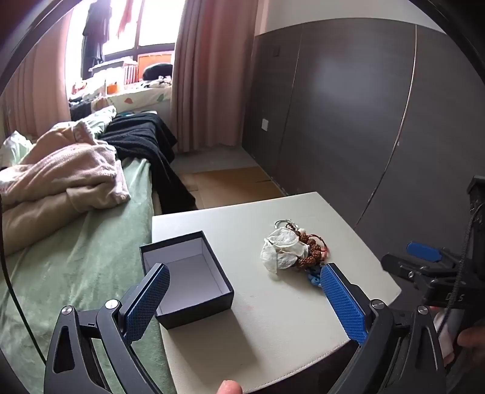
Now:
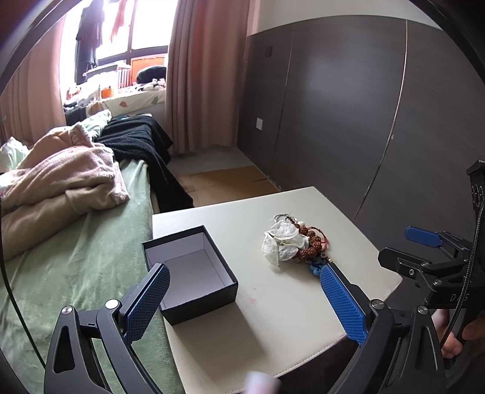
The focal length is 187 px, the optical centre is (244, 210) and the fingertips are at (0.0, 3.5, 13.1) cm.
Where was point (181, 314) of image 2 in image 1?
[176, 319]
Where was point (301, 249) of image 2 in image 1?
[300, 257]
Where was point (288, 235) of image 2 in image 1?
[288, 243]
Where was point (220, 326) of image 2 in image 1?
[215, 332]
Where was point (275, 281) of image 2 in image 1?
[273, 289]
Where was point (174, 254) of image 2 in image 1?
[172, 258]
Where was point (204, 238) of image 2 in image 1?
[202, 243]
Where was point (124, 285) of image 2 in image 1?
[121, 287]
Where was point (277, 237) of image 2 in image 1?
[276, 245]
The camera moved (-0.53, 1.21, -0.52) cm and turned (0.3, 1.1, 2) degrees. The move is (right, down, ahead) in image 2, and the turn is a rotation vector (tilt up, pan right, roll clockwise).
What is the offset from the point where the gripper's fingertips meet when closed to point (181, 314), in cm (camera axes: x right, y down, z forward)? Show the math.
Match in image 1: (176, 319)
Lens distortion: too large to triangulate
Depth ≈ 19.3 cm
Right of the camera ≈ -7.7 cm
Down from the camera ≈ 12.6 cm
From the fingertips = (right, down, depth) - fingertips = (-7.7, 12.6, 19.3) - (0.0, 3.5, 13.1) = (-7.7, 9.1, 6.2) cm
Between the fingers? no
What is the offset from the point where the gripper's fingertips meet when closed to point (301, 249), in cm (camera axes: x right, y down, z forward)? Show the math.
Match in image 1: (300, 257)
Lens distortion: small
With the camera's turn undone = (300, 257) rotated by (-0.3, -1.1, -2) degrees = (298, 256)
Parallax in y = 256 - 249 = 7 px, too small to triangulate
Depth ≈ 31.2 cm
Right of the camera ≈ 10.0 cm
Down from the camera ≈ 6.8 cm
From the fingertips = (right, down, depth) - fingertips = (10.0, 6.8, 31.2) - (0.0, 3.5, 13.1) = (10.0, 3.3, 18.1) cm
Between the fingers? no
